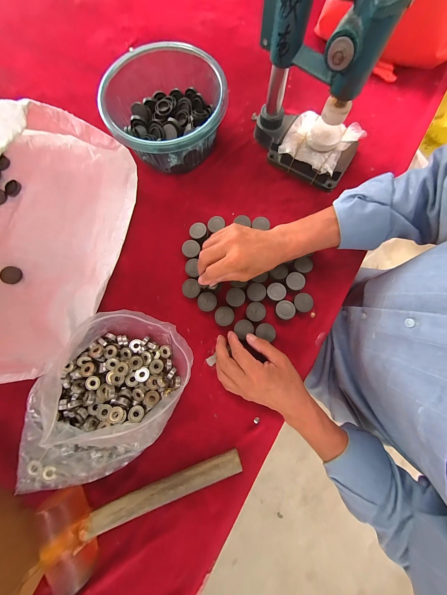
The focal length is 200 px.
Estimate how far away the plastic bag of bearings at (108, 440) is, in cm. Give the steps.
Edges: (158, 319), (19, 493)
Actual span ~ 32.1 cm
Span in the image = sqrt((158 - 19)**2 + (493 - 319)**2) = 223 px
Distance = focal length * actual span / span in the image = 200 * 32.1 / 223 = 28.8 cm
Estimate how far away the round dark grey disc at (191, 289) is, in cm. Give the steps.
Edges: (191, 278), (191, 298)
Actual span ~ 3.6 cm
Span in the image = 298 - 278 = 20 px
Distance = focal length * actual span / span in the image = 200 * 3.6 / 20 = 36.0 cm
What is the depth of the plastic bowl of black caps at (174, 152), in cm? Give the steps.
Edges: (166, 41), (166, 173)
Actual span ~ 24.6 cm
Span in the image = 173 - 41 = 132 px
Distance = focal length * actual span / span in the image = 200 * 24.6 / 132 = 37.3 cm
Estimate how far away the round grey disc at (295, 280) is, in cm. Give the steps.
Edges: (285, 281), (305, 281)
Actual span ~ 3.6 cm
Span in the image = 305 - 285 = 20 px
Distance = focal length * actual span / span in the image = 200 * 3.6 / 20 = 36.0 cm
